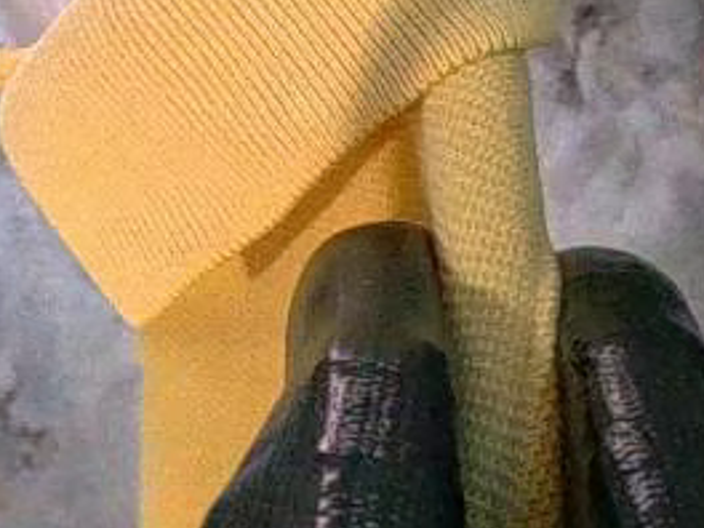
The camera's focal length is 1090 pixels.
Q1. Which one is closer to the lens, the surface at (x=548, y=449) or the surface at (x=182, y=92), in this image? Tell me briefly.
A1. Should be the surface at (x=548, y=449).

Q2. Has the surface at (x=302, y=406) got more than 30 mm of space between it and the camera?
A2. yes

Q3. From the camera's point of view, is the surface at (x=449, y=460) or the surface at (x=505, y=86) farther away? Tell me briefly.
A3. The farther one is the surface at (x=505, y=86).

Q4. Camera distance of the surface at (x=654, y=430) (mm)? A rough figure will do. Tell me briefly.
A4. I'd estimate 65 mm.

